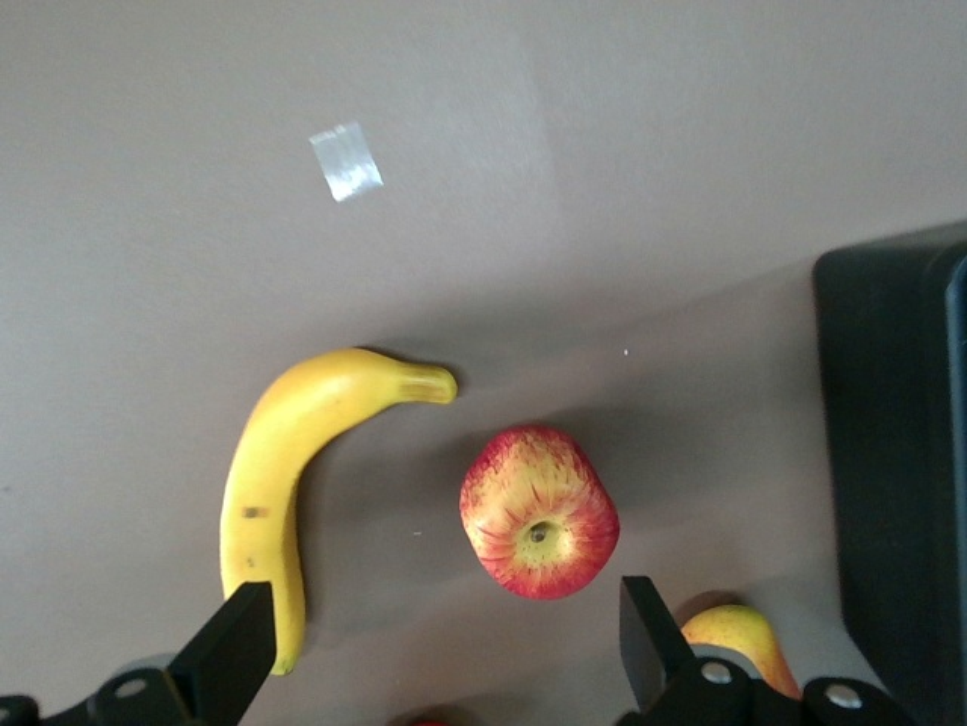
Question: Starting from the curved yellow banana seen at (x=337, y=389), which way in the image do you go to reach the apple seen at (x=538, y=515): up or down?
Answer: down

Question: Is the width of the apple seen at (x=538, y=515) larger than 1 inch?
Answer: Yes

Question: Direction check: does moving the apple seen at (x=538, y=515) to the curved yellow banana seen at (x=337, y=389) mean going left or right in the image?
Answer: left

